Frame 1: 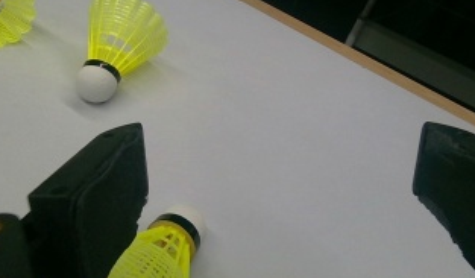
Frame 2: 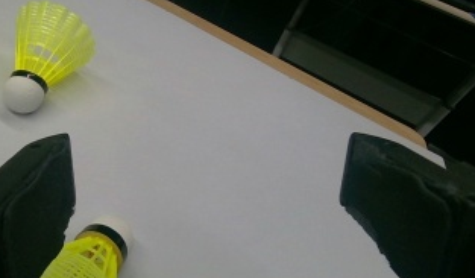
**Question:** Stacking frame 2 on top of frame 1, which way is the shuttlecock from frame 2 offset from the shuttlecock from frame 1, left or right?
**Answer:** Left

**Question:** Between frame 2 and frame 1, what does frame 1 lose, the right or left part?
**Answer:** Right

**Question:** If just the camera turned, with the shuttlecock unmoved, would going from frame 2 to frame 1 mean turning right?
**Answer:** No

